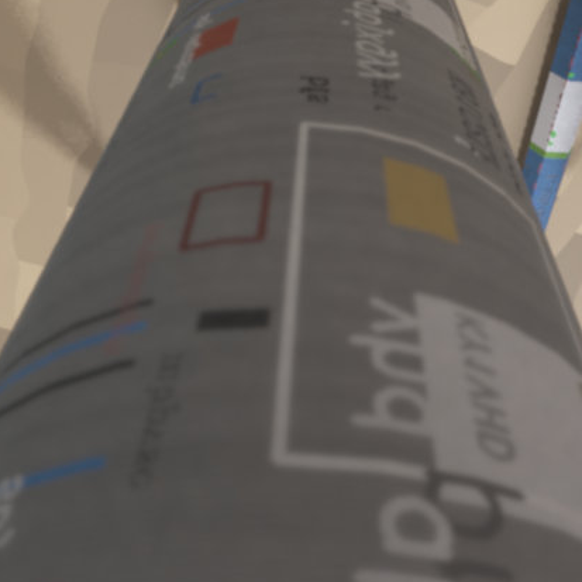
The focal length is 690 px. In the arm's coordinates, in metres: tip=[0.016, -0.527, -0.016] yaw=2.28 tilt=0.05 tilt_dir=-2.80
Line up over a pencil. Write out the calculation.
Pencil: at (578, 57)
Where the gripper would land: (345, 247)
Error right in the image ≈ 0.044 m
Error up in the image ≈ 0.053 m
Image right, in the arm's axes = (cos(yaw), sin(yaw)) = (cos(2.28), sin(2.28)) = (-0.651, 0.759)
Image up, in the arm's axes = (-sin(yaw), cos(yaw)) = (-0.759, -0.651)
Move = error right × image right + error up × image up = 0.044 × (-0.651, 0.759) + 0.053 × (-0.759, -0.651) = (-0.069, -0.001) m
New position = tip + move = (0.016, -0.527) + (-0.069, -0.001) = (-0.053, -0.528) m
Distance to move = √((-0.069)² + (-0.001)²) = 0.069 m
Already lined up (within 0.02 m)? 0.069 ≥ 0.02, so no
